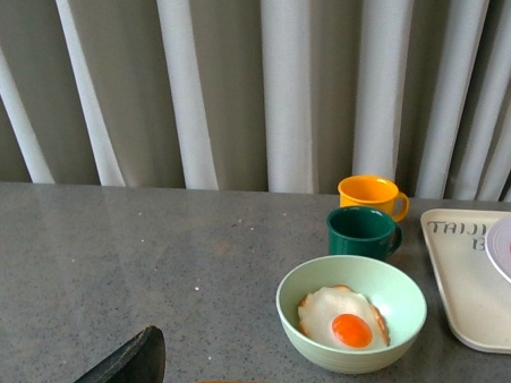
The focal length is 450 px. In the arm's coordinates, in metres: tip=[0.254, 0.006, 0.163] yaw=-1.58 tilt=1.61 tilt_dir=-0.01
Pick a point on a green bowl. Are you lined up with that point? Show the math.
Green bowl: at (389, 289)
Where the gripper would land if lowered vertically: below the image
Error right in the image ≈ 0.082 m
Error up in the image ≈ 0.293 m
Image right, in the arm's axes = (cos(yaw), sin(yaw)) = (cos(-1.58), sin(-1.58)) = (-0.009, -1.000)
Image up, in the arm's axes = (-sin(yaw), cos(yaw)) = (1.000, -0.009)
Move = error right * image right + error up * image up = 0.082 * (-0.009, -1.000) + 0.293 * (1.000, -0.009) = (0.292, -0.085) m
Goal = tip + move = (0.254, 0.006) + (0.292, -0.085) = (0.546, -0.079) m
Length of the move = sqrt(0.292^2 + (-0.085)^2) = 0.304 m
Lined up (within 0.02 m)? 0.304 >= 0.02, so no
